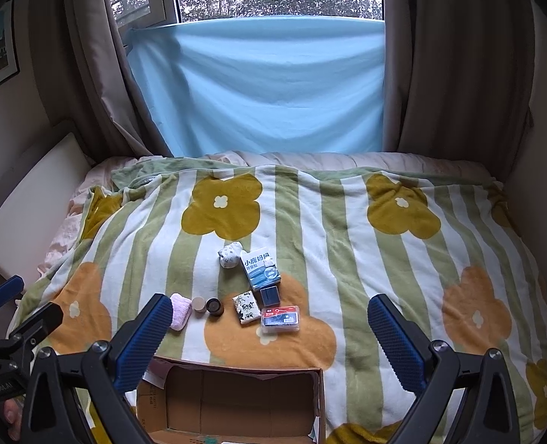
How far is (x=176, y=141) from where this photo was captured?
0.896 m

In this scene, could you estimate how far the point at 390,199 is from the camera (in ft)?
1.910

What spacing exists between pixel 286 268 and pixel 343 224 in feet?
0.591

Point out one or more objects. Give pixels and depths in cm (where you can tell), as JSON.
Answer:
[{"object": "blue sheet", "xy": [261, 86]}, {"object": "green-striped flowered blanket", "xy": [344, 245], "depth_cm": 51.9}]

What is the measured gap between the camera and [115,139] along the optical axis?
2.583 ft

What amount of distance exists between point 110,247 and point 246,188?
44.6cm

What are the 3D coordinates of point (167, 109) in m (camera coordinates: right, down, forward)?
(-0.427, -0.460, 0.799)

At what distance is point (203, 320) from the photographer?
1.455 feet

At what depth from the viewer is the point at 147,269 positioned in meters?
0.516

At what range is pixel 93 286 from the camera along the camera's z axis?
463 millimetres

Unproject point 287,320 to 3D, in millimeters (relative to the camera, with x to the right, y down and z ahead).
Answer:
(27, 186, 412)

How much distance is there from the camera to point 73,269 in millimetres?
487

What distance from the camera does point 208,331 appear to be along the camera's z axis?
427 millimetres

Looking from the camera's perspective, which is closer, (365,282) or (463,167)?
(365,282)

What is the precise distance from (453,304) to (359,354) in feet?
0.833

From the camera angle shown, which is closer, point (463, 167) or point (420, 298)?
point (420, 298)

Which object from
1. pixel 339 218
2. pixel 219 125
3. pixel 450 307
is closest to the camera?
pixel 450 307

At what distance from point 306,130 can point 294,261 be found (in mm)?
562
